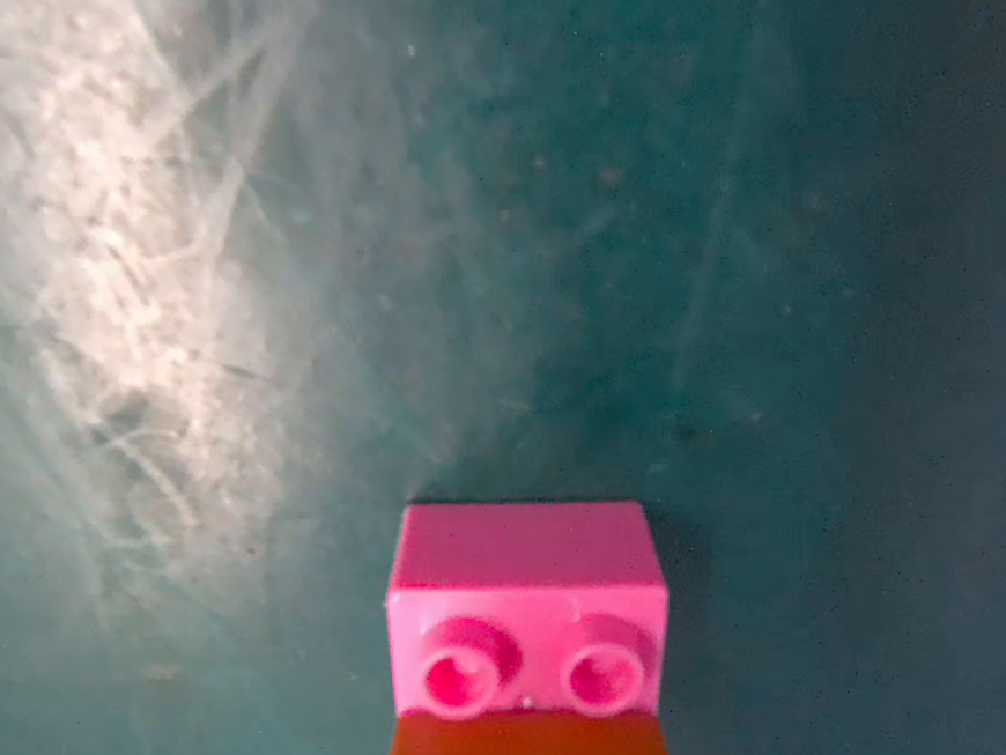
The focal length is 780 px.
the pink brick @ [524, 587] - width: 0.032 metres.
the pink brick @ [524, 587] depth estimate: 0.088 metres.
